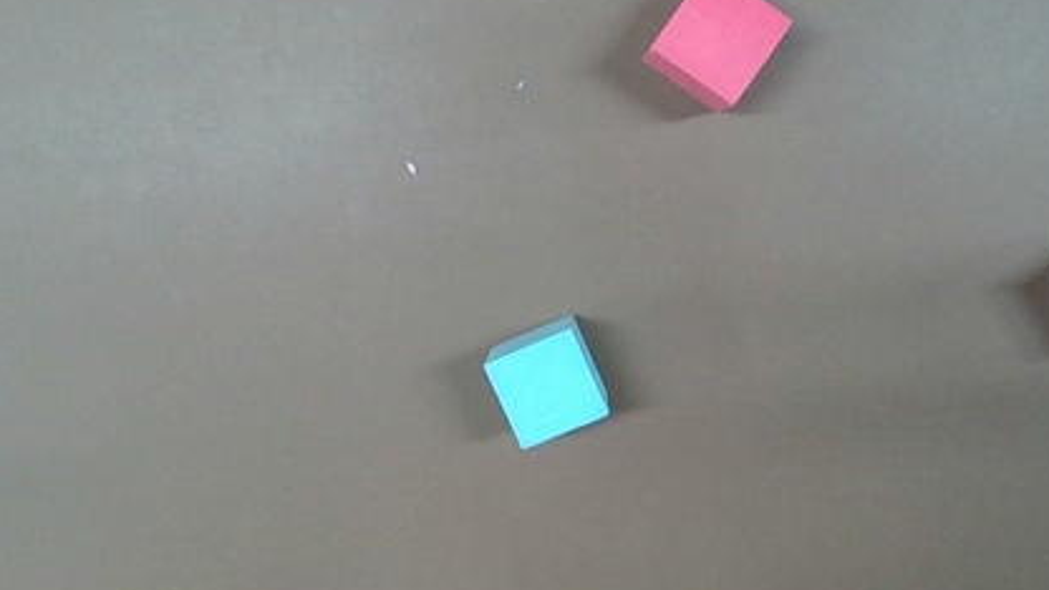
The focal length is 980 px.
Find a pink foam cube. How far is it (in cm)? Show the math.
Location: (712, 46)
Opposite edges: (676, 10), (760, 70)
Apparent size = √((760 − 676)² + (70 − 10)²) = 103 px
Actual size ≈ 6.1 cm
Distance from the camera = focal length × actual size / apparent size = 980 × 6.1 / 103 = 58.0 cm
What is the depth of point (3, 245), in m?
0.662
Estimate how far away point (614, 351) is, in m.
0.659
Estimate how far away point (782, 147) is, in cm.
63.7
